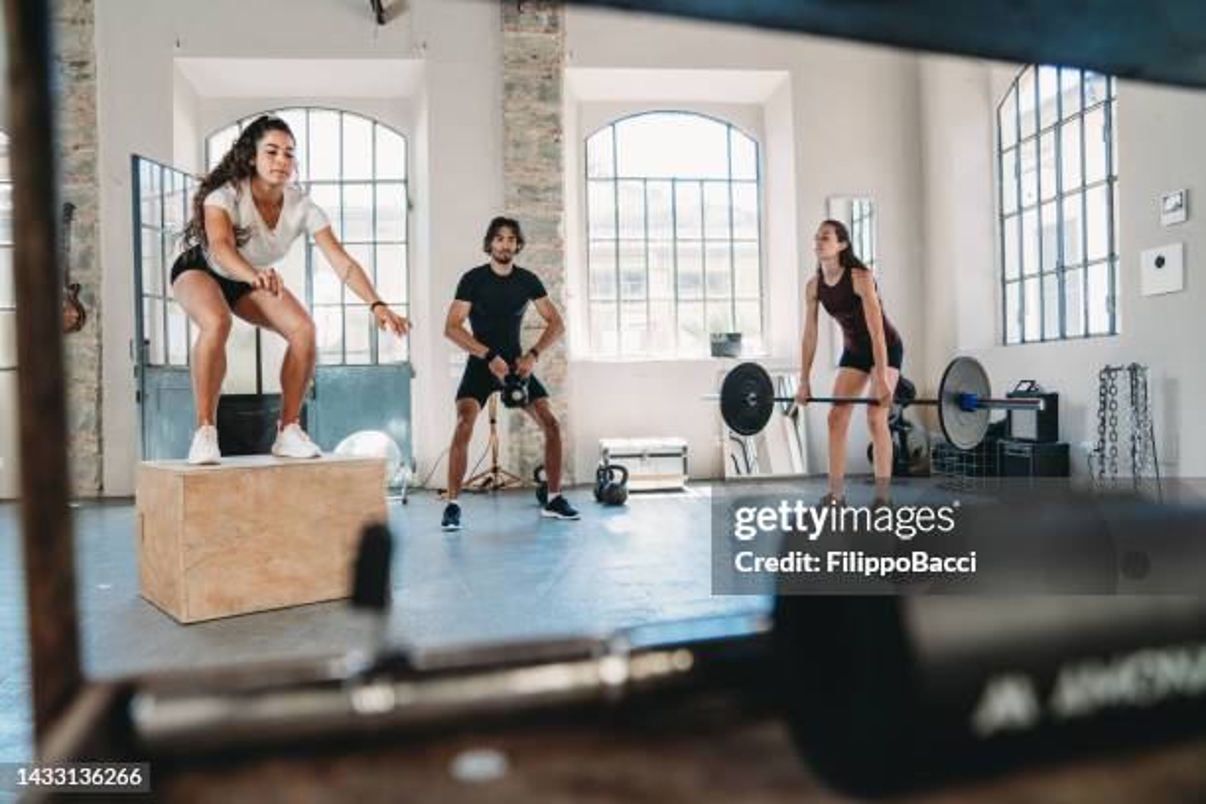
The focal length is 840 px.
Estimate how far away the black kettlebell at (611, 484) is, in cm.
660.7
